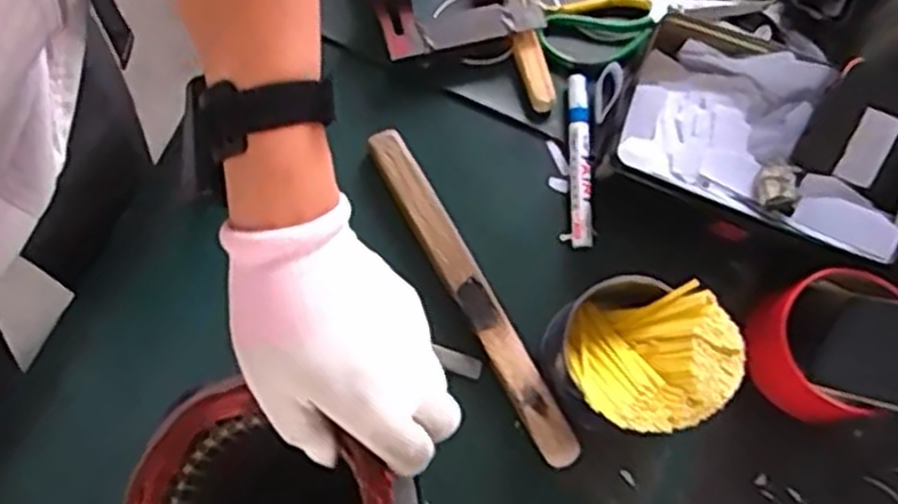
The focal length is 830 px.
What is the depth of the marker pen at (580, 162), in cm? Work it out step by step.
Edges: (578, 73), (581, 248)
Real size across the view ≈ 13.9 cm
Apparent size = sqrt((581 - 578)^2 + (248 - 73)^2) = 175 px
Depth = focal length * real size / apparent size = 830 * 13.9 / 175 = 65.9 cm
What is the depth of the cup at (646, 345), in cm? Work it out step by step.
Edges: (545, 353), (746, 353)
Real size across the view ≈ 13.7 cm
Apparent size = 746 - 545 = 201 px
Depth = focal length * real size / apparent size = 830 * 13.7 / 201 = 56.6 cm
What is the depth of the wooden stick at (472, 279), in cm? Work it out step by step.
Edges: (378, 132), (570, 465)
Real size across the view ≈ 28.8 cm
Apparent size = sqrt((570 - 378)^2 + (465 - 132)^2) = 384 px
Depth = focal length * real size / apparent size = 830 * 28.8 / 384 = 62.2 cm
